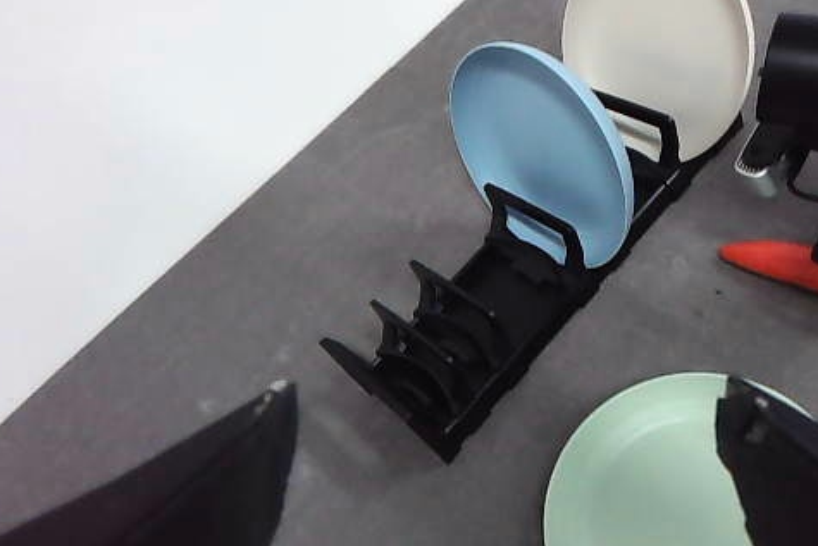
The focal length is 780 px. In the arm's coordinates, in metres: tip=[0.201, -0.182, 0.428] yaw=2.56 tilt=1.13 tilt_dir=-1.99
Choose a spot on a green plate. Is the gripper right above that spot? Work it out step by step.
Green plate: at (677, 524)
Where the gripper would land: below the image
Gap right in the image ≈ -0.024 m
Gap up in the image ≈ 0.151 m
Image right, in the arm's axes = (cos(yaw), sin(yaw)) = (cos(2.56), sin(2.56)) = (-0.836, 0.549)
Image up, in the arm's axes = (-sin(yaw), cos(yaw)) = (-0.549, -0.836)
Move = gap right × image right + gap up × image up = -0.024 × (-0.836, 0.549) + 0.151 × (-0.549, -0.836) = (-0.063, -0.139) m
New position = tip + move = (0.201, -0.182) + (-0.063, -0.139) = (0.138, -0.321) m
Length of the move = √((-0.063)² + (-0.139)²) = 0.153 m
Lined up (within 0.02 m)? 0.153 ≥ 0.02, so no
